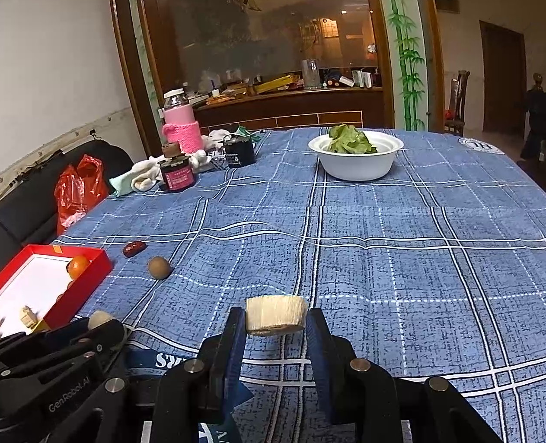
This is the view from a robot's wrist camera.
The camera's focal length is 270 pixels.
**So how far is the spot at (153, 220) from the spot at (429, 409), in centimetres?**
~40.4 cm

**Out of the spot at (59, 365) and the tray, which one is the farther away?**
The tray

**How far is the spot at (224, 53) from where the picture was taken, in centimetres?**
~130.1 cm

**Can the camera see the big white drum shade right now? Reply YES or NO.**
NO

